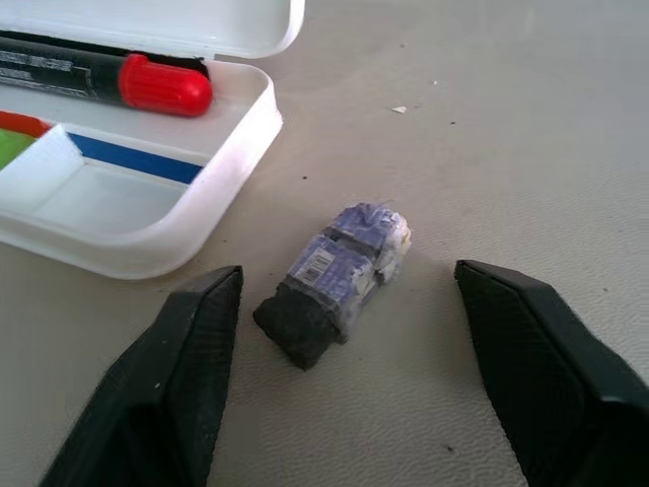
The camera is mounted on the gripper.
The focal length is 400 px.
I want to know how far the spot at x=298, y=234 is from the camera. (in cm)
Around 11.9 cm.

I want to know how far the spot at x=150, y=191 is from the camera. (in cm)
Around 13.3 cm.

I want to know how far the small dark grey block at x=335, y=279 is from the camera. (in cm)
Around 9.1 cm.

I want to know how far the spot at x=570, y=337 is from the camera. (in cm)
Around 6.4 cm.

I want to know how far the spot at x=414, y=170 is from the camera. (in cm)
Around 13.1 cm.

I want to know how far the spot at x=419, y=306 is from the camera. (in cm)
Around 10.3 cm.

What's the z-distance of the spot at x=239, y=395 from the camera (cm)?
Around 9.1 cm.

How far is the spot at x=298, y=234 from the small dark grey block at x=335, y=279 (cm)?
Around 3.2 cm.

